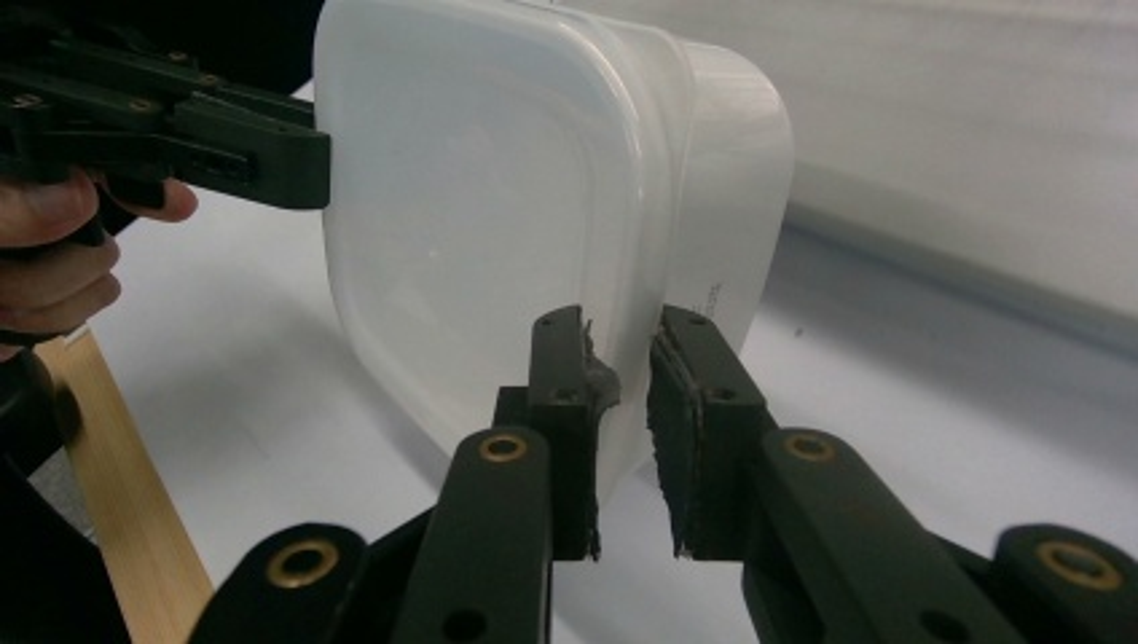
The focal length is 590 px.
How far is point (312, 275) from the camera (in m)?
0.328
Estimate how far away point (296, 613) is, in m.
0.048
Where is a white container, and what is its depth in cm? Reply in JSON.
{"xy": [562, 159], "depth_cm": 10.6}
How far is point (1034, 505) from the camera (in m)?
0.163
